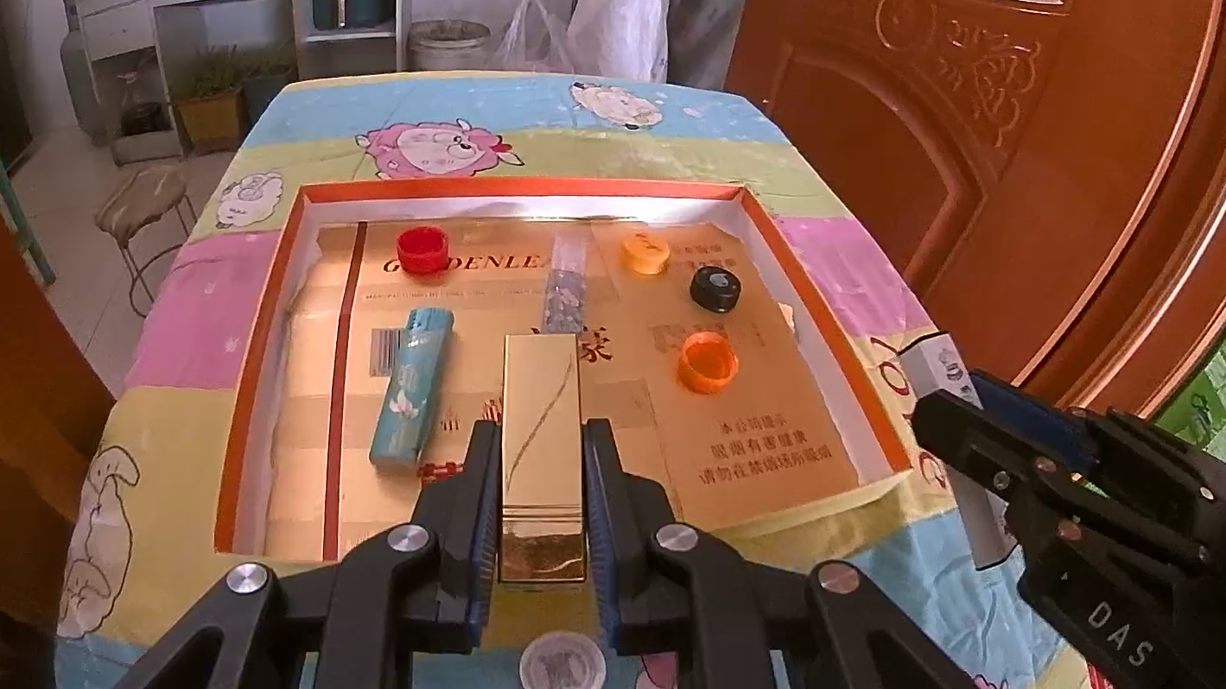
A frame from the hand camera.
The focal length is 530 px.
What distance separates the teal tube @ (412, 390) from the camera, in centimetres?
22.6 cm.

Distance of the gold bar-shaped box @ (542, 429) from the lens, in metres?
0.114 m.

